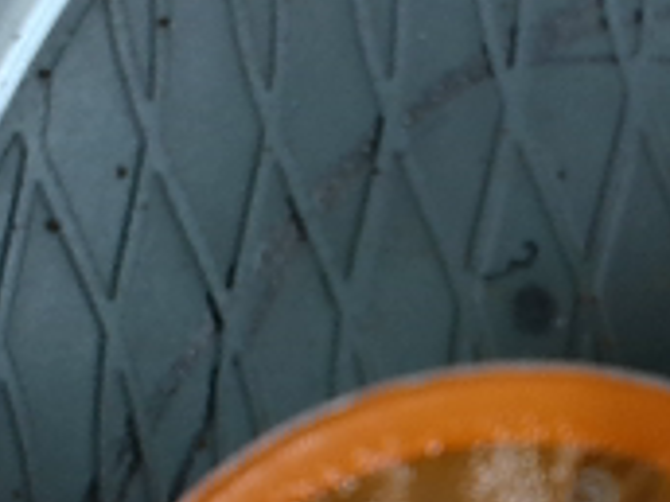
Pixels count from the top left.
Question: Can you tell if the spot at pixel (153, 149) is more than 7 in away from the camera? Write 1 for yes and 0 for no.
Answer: 0

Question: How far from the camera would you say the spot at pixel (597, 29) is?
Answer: I'd estimate 3.8 in.

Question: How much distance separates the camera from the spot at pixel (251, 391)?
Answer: 4.0 in, roughly.

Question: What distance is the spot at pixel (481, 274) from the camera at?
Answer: Close to 3.9 in.

